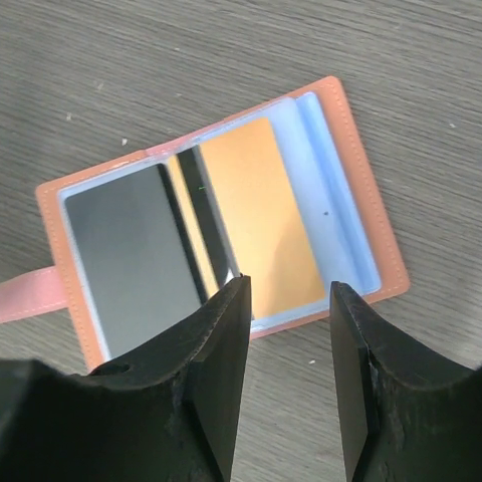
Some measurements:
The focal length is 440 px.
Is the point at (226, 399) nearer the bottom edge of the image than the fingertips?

Yes.

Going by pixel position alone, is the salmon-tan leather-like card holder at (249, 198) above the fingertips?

Yes.

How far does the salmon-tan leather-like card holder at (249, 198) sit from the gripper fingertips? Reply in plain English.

Measured at the fingertips, my distance to the salmon-tan leather-like card holder is 66mm.

